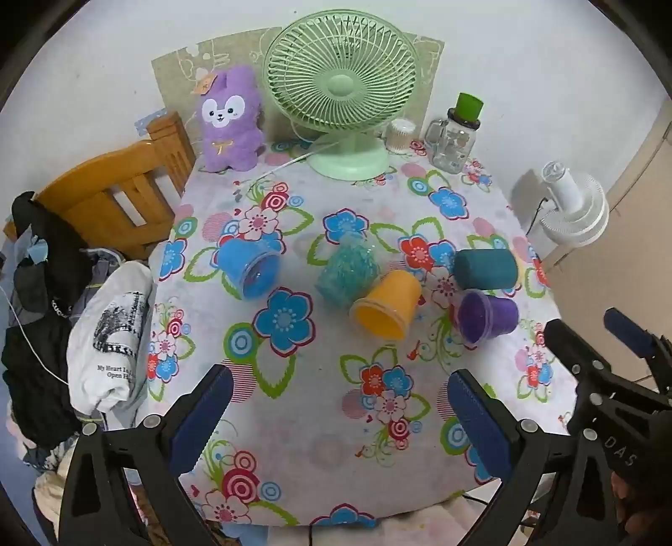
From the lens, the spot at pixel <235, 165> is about 45.4 centimetres away.
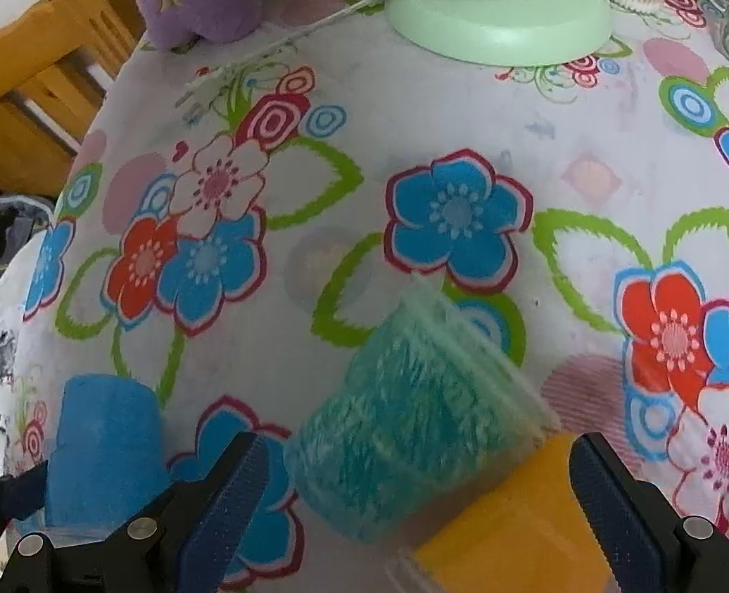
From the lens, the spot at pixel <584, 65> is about 23.5 centimetres away.
